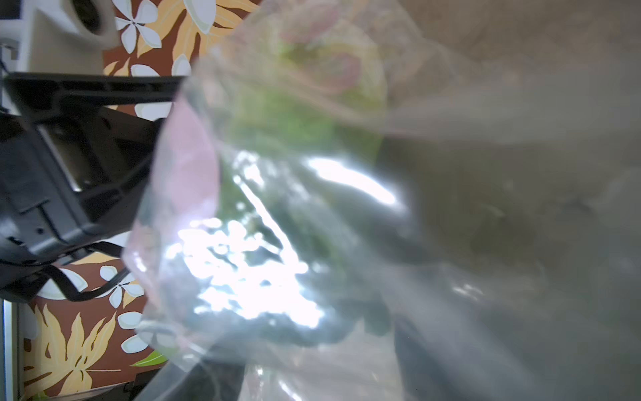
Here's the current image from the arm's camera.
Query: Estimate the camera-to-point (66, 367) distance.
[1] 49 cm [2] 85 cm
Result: 1
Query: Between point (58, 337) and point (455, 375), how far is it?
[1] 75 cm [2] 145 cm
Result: 1
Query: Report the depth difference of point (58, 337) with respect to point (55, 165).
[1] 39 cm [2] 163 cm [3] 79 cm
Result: 1
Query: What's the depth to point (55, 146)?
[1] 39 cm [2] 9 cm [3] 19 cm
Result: 2
